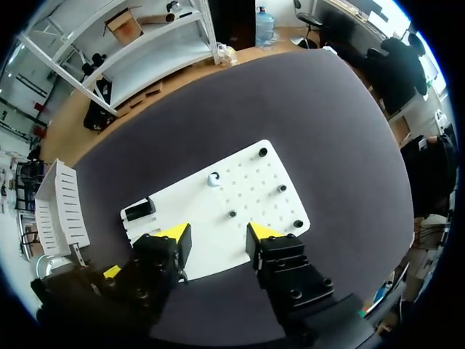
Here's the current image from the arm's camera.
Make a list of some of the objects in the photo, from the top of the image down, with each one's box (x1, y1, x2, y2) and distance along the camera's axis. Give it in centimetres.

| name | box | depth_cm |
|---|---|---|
| white metal shelf | [110, 38, 212, 108] | 110.9 |
| cardboard box | [144, 81, 162, 96] | 118.3 |
| cardboard box | [129, 92, 146, 108] | 119.4 |
| cardboard box | [117, 103, 131, 118] | 120.1 |
| white pegboard | [121, 140, 310, 280] | 22.3 |

